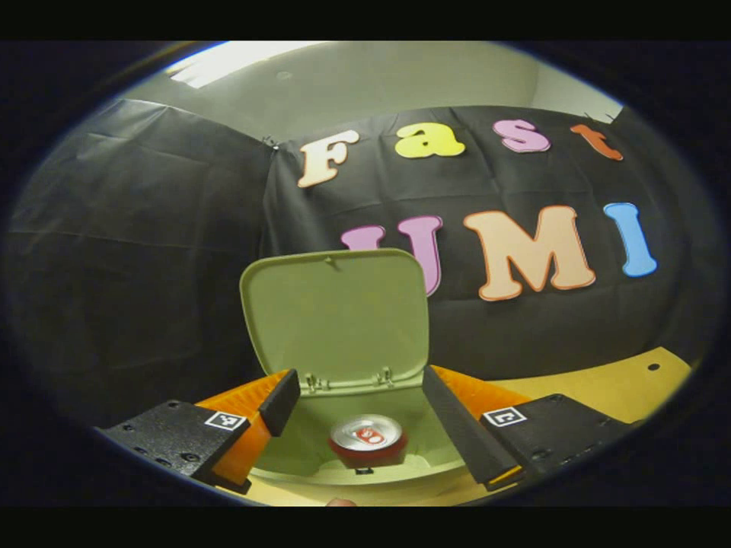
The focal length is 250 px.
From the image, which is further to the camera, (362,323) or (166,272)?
(166,272)

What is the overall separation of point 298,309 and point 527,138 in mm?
900

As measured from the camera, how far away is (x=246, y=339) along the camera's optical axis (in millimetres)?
721

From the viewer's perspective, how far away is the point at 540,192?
520mm

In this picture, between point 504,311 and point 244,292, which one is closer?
point 244,292

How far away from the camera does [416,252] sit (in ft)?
2.13

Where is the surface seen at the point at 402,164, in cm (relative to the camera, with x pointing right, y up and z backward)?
(12.4, 41.3, -71.9)

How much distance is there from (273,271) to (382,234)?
0.51m

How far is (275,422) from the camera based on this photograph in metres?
0.09

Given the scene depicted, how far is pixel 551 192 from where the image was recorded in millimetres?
505

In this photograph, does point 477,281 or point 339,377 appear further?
point 477,281

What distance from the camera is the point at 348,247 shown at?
0.74m

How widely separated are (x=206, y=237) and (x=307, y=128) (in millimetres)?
879

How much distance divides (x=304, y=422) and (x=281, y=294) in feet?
0.60

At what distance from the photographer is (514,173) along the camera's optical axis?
0.56 meters

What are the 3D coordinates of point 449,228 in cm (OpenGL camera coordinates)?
(22.9, 14.0, -61.5)

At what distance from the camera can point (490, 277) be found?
56.7 cm
